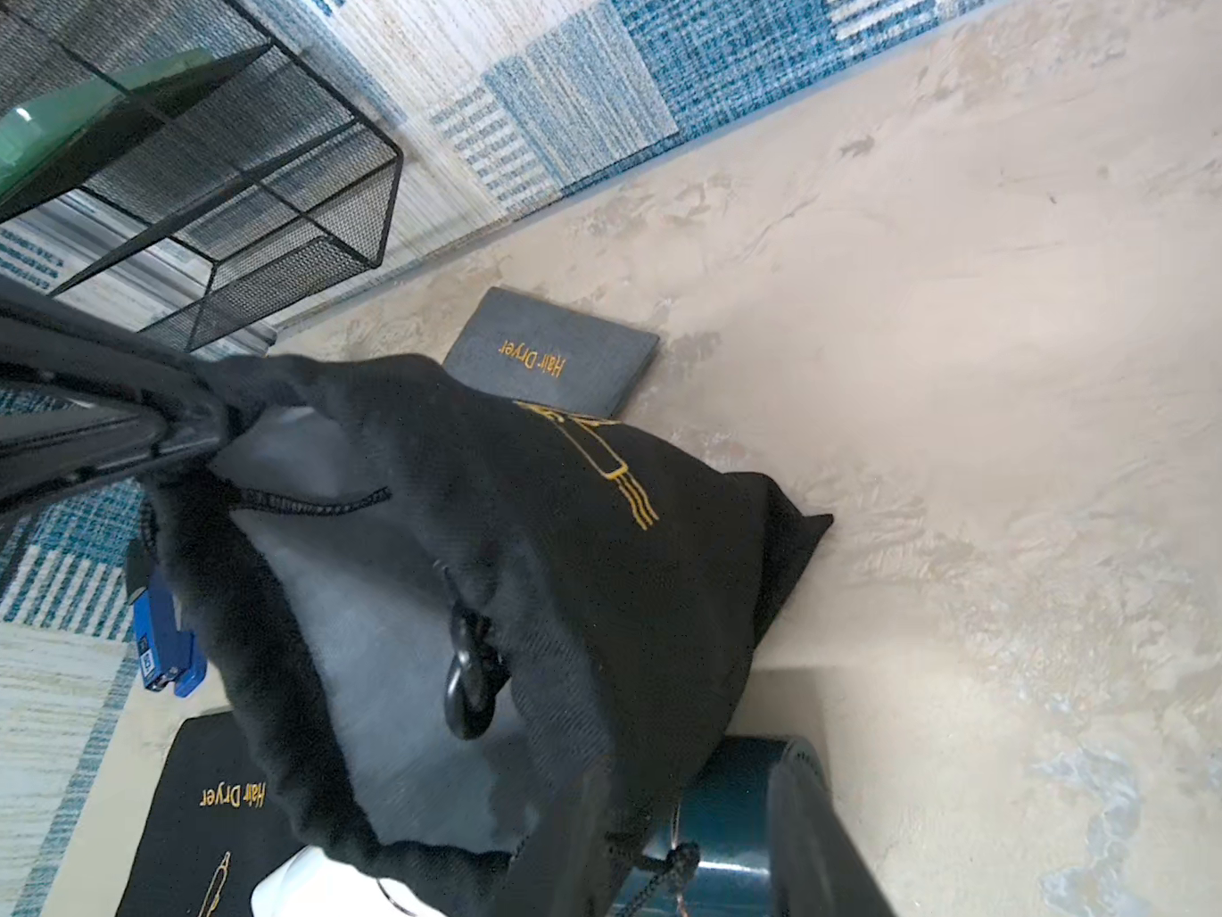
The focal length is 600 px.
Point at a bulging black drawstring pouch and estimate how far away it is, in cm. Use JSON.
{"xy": [479, 591], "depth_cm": 14.4}
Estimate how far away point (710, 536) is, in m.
0.255
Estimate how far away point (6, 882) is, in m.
0.561
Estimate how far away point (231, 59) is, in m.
0.469
